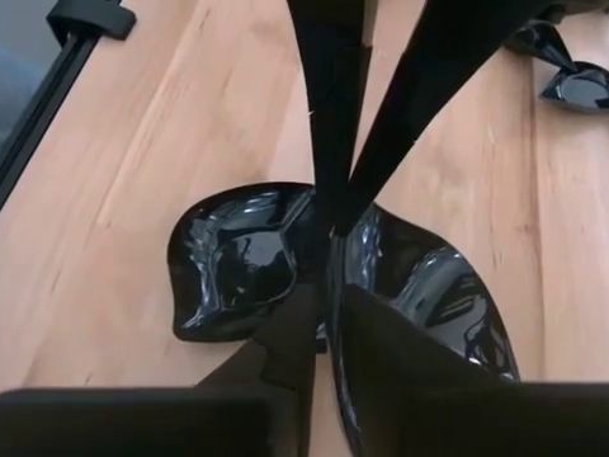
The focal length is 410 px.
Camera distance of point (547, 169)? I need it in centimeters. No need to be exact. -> Maybe 30 cm.
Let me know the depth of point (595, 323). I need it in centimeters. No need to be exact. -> Around 25 cm.
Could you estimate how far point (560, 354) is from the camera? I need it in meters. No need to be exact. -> 0.24 m from the camera.
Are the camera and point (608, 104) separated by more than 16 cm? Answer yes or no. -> Yes.
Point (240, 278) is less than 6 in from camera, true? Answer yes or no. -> No.
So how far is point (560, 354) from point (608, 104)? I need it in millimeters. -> Roughly 204 mm in a straight line.
